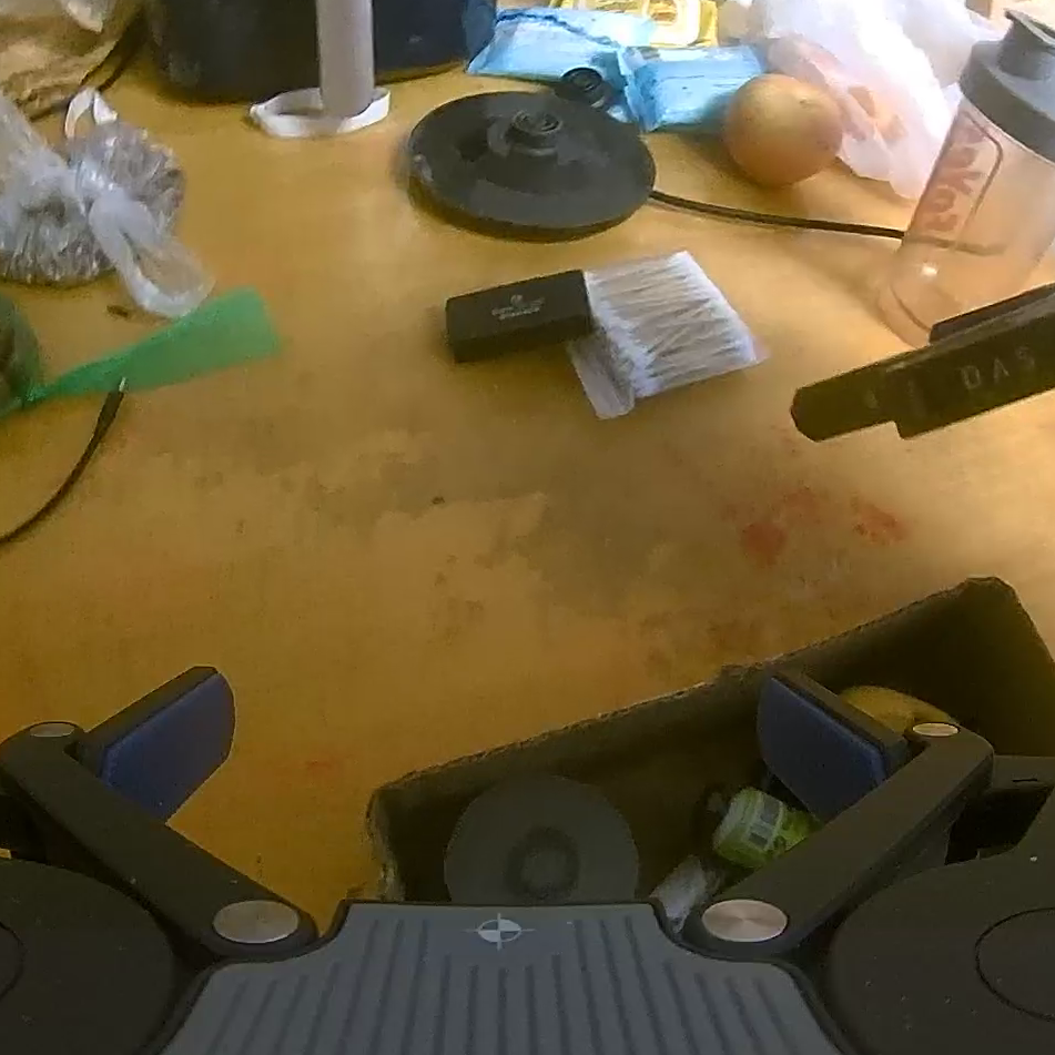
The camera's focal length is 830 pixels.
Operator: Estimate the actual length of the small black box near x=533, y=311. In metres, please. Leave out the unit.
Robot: 0.059
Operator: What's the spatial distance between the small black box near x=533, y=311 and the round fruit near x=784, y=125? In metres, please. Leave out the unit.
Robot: 0.175
